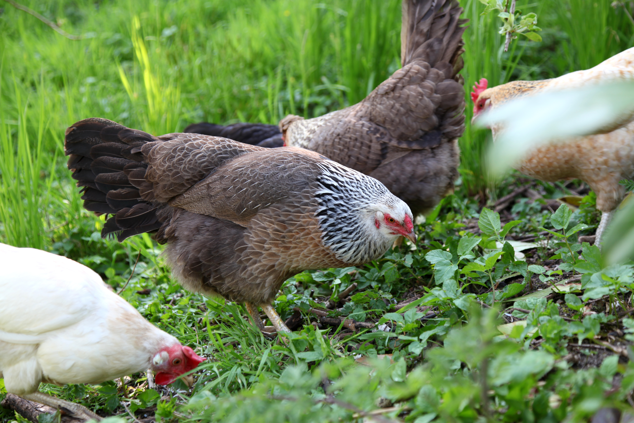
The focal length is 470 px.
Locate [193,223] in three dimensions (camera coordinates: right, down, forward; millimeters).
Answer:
(-684, 65, 2590)

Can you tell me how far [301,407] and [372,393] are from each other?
0.24 m

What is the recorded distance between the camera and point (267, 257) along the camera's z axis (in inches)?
96.7

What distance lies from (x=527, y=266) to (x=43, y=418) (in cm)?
226

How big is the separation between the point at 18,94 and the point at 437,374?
316 cm

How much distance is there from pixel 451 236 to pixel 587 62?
75.9 inches

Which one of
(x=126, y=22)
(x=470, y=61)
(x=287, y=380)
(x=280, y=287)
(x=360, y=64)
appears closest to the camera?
(x=287, y=380)

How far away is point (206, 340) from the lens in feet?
8.45

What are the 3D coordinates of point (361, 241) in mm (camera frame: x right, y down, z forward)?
(238, 161, 2506)

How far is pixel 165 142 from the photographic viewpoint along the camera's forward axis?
109 inches

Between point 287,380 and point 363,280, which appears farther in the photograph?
point 363,280

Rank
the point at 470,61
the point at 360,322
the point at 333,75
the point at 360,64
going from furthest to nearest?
the point at 333,75 → the point at 360,64 → the point at 470,61 → the point at 360,322

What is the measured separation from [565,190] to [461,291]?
2.08m

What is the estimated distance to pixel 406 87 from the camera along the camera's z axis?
10.9 ft

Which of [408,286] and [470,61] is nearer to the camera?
[408,286]

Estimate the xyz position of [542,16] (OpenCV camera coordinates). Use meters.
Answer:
(2.21, -1.92, 4.61)

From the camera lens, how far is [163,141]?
278cm

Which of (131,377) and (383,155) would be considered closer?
(131,377)

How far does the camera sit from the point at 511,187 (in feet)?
12.5

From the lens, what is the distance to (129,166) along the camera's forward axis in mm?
2734

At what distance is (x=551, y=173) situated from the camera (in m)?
2.74

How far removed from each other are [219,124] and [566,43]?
3452mm

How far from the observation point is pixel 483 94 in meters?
3.21
